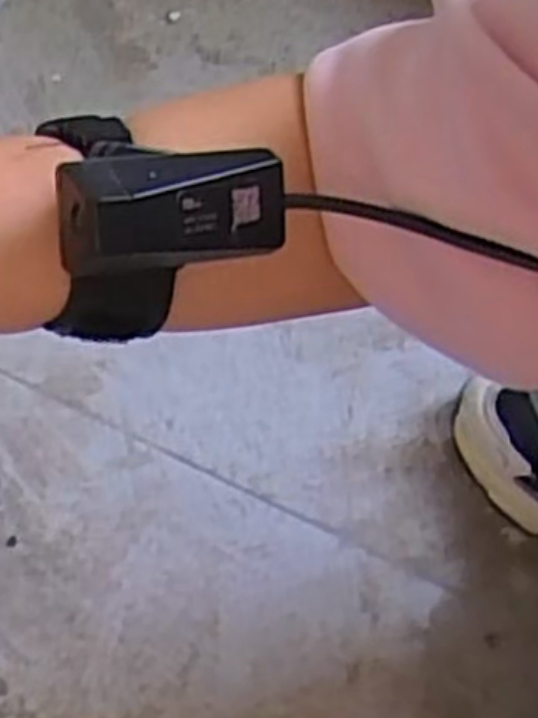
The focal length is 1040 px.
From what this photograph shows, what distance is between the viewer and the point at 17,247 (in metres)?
0.314

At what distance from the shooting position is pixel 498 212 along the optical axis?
312 mm

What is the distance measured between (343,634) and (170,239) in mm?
480

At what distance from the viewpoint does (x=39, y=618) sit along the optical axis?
697mm

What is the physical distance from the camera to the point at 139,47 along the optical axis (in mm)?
842

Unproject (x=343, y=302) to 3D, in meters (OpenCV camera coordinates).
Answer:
(0.028, -0.022, 0.399)

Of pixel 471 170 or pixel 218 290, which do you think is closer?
pixel 471 170

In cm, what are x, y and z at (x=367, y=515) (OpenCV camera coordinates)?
(6.6, 10.6, 74.0)

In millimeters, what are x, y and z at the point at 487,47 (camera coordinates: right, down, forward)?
(65, -94, 312)

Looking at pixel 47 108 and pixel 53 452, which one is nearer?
pixel 53 452

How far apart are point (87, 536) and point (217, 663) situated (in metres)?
0.118

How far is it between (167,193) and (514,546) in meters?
0.526

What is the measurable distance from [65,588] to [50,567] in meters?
0.017

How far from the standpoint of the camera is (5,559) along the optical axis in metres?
0.704

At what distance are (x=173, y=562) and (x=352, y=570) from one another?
4.78 inches

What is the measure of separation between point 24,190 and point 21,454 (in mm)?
436

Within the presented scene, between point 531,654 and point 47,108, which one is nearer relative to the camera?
point 531,654

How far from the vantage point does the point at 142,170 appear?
293mm

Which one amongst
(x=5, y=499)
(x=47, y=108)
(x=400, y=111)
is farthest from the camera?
(x=47, y=108)

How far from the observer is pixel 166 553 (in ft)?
2.357

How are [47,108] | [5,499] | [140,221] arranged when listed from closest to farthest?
[140,221], [5,499], [47,108]

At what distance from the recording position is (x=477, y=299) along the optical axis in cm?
34.0

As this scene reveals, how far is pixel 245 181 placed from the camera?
0.309m
